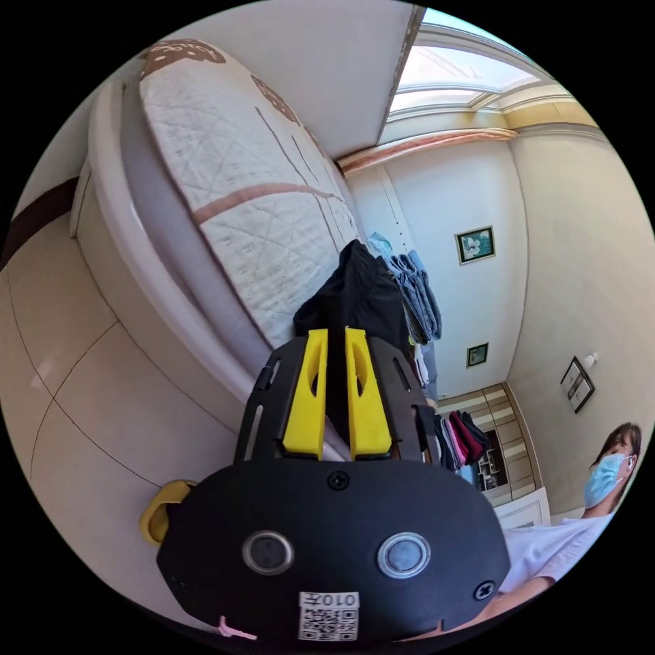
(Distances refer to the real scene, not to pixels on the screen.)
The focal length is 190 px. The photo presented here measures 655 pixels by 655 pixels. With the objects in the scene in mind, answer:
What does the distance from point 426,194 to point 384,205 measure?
2.325 ft

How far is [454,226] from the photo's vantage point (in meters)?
2.392

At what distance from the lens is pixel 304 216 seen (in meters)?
0.275

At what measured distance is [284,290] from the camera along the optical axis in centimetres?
24.2

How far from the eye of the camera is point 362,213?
2.558 metres

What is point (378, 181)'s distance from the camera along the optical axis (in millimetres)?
2222

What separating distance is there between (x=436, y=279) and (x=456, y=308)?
75.5cm

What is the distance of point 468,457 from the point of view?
102.5cm

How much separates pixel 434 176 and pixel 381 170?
2.704ft

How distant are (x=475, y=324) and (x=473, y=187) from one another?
255.7 centimetres

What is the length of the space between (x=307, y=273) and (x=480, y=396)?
18.945ft

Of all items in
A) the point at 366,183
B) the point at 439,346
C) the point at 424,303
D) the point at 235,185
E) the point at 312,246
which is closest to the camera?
the point at 235,185

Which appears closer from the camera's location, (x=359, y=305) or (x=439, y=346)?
(x=359, y=305)

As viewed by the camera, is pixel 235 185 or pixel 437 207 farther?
pixel 437 207

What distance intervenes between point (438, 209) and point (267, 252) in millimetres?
3296

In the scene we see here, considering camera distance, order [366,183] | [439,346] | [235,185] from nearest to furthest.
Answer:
1. [235,185]
2. [366,183]
3. [439,346]

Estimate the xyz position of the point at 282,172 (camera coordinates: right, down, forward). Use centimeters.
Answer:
(-7.3, -25.8, 23.9)

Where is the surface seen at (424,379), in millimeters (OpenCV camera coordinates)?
(725, 345, 1319)

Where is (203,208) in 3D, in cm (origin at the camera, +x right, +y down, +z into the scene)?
(-12.8, -12.8, 14.6)

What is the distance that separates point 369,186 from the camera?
229.4 centimetres

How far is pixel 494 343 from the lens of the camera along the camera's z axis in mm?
3283

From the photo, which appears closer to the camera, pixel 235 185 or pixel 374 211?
pixel 235 185

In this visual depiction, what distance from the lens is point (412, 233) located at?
2628 mm
